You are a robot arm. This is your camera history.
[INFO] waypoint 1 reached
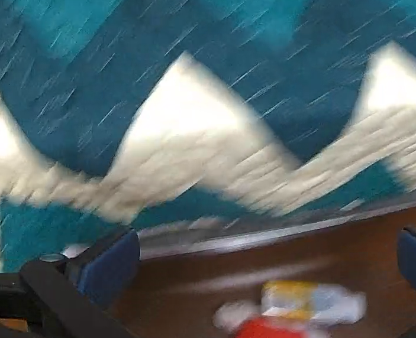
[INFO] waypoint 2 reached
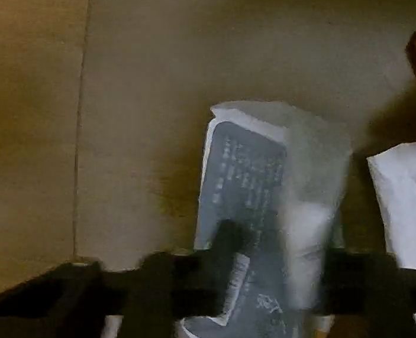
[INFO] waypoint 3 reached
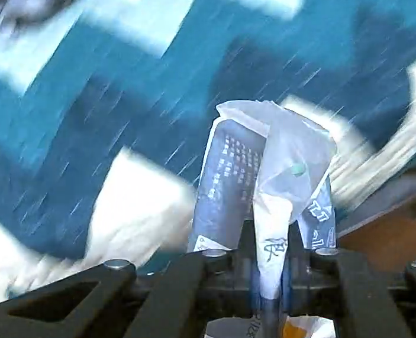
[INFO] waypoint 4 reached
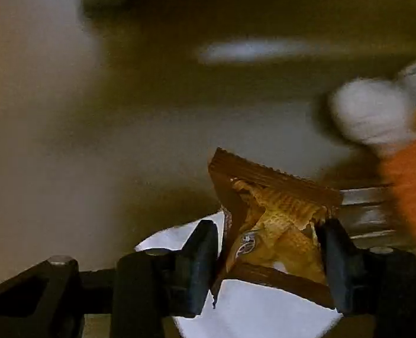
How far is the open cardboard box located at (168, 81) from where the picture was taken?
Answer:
28.2 cm
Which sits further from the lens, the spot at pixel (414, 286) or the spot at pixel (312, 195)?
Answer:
The spot at pixel (312, 195)
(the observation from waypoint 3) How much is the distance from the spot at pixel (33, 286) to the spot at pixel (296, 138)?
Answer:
30.4 cm
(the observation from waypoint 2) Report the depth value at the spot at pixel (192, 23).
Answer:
17.0 cm
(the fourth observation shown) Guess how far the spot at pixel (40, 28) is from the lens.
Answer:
27.1 cm
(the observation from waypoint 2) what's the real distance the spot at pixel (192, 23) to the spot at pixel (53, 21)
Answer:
6.0 cm
